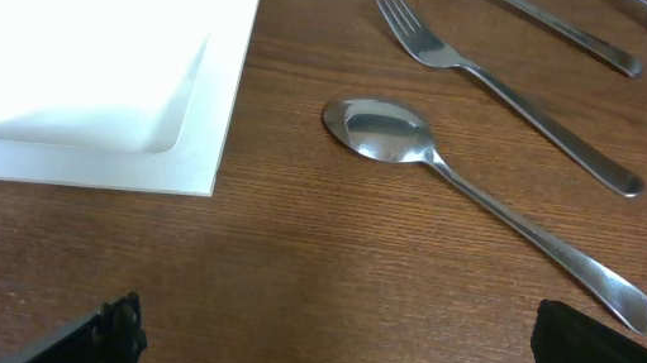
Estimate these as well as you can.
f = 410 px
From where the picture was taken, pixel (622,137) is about 24.1 centimeters away.
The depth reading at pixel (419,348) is 17.9 centimeters.
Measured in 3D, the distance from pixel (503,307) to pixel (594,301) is 4.6 centimeters.
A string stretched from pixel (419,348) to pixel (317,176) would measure 9.6 centimeters.
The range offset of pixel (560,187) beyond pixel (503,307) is 3.2 centimeters.
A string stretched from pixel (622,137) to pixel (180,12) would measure 28.9 centimeters.
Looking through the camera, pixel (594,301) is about 19.4 centimeters away.
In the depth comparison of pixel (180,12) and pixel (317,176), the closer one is pixel (317,176).
